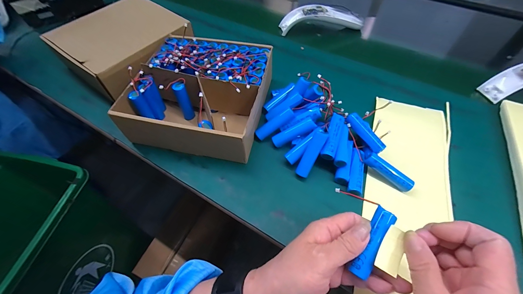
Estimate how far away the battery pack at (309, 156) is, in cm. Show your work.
Opposite edges: (323, 131), (299, 176)
Real size ≈ 7.2 cm
Size in pixels = √((323 − 299)² + (176 − 131)²) = 51 px
Focal length ≈ 240 px
Distance = focal length × real size ÷ size in pixels = 240 × 7.2 ÷ 51 = 33.9 cm
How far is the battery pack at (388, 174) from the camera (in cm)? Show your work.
Opposite edges: (361, 152), (411, 189)
Real size ≈ 8.5 cm
Size in pixels = √((411 − 361)² + (189 − 152)²) = 62 px
Distance = focal length × real size ÷ size in pixels = 240 × 8.5 ÷ 62 = 32.9 cm
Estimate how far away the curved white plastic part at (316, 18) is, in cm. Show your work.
Opposite edges: (278, 25), (363, 19)
Real size ≈ 19.6 cm
Size in pixels = √((363 − 278)² + (25 − 19)²) = 85 px
Distance = focal length × real size ÷ size in pixels = 240 × 19.6 ÷ 85 = 55.3 cm
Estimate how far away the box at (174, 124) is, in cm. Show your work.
Opposite edges: (109, 109), (262, 109)
Real size ≈ 25.1 cm
Size in pixels = 262 − 109 = 153 px
Distance = focal length × real size ÷ size in pixels = 240 × 25.1 ÷ 153 = 39.4 cm
